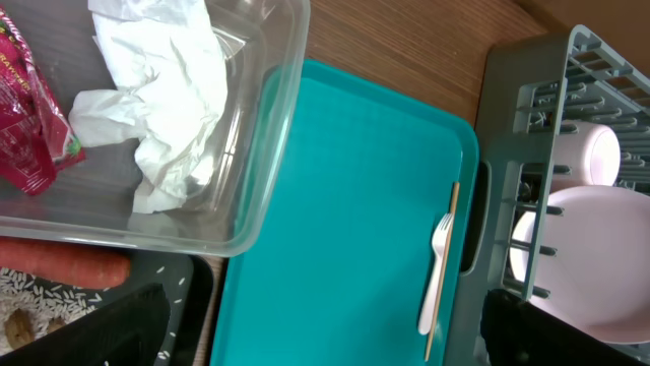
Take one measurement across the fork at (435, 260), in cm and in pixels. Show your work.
Actual span ≈ 15.5 cm
Edges: (421, 332), (445, 215)
Span in the image = √((445 − 421)² + (332 − 215)²) = 119 px
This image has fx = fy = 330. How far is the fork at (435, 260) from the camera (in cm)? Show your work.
Depth = focal length × actual span ÷ span in the image = 330 × 15.5 ÷ 119 = 43.0 cm
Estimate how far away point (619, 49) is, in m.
0.516
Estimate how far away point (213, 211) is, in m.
0.293
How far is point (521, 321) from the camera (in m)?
0.077
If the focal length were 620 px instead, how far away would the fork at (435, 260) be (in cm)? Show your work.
Depth = focal length × actual span ÷ span in the image = 620 × 15.5 ÷ 119 = 80.8 cm
